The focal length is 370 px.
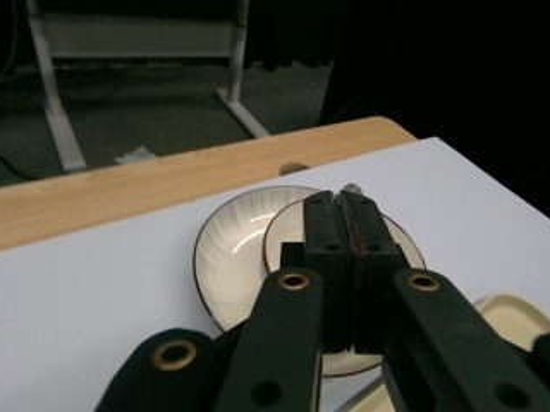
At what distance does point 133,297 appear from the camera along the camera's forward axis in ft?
0.917

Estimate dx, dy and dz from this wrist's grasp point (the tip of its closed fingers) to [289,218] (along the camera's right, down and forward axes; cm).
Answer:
(-0.6, 0.2, 15.8)

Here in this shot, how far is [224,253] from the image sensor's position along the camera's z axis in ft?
1.011

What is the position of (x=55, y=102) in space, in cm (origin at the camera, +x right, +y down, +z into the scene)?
(-81.7, -38.9, 144.3)

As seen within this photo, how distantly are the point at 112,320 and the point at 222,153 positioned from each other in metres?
0.249

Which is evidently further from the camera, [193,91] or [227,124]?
[193,91]

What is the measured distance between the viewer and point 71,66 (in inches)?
70.46

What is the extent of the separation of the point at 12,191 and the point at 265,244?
10.47 inches

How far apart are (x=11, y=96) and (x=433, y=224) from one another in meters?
1.755

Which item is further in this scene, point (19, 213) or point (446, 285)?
point (19, 213)

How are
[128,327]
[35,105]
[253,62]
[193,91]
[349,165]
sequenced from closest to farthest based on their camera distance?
[128,327] < [349,165] < [35,105] < [193,91] < [253,62]

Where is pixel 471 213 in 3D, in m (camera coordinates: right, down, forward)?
(0.233, 0.009, 0.427)

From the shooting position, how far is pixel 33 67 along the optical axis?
1598 millimetres

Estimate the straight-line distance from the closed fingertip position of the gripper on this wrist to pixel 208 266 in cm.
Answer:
19.0

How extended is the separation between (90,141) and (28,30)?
48.2cm

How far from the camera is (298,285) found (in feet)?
0.243

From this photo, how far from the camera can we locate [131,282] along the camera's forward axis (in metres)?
0.288

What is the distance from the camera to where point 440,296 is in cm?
6.6

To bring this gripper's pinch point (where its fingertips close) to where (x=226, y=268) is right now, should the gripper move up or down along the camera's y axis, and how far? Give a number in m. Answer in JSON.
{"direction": "down", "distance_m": 0.042}

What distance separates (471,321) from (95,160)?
4.868ft

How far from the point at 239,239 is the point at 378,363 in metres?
0.149

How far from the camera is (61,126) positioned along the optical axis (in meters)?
1.432

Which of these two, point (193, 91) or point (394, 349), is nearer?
point (394, 349)

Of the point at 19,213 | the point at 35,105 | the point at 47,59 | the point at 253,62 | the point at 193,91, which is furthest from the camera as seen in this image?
the point at 253,62

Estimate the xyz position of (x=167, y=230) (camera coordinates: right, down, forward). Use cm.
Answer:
(-9.3, 2.2, 33.1)

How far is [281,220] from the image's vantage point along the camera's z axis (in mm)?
264

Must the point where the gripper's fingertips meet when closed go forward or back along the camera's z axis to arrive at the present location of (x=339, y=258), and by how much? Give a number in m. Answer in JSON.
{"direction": "back", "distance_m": 0.032}
